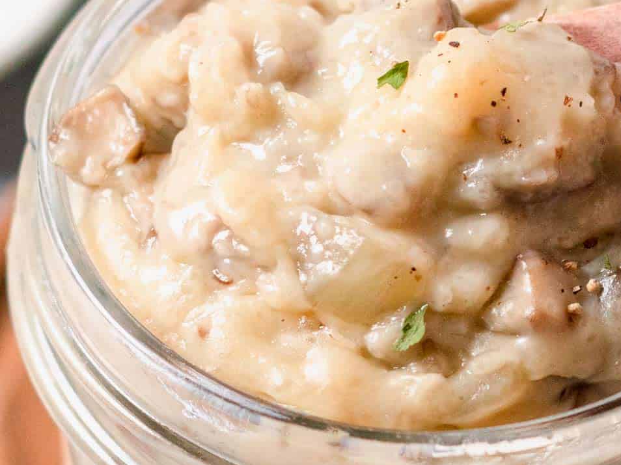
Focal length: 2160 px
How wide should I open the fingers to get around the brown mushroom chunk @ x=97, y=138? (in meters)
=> 0.010 meters.
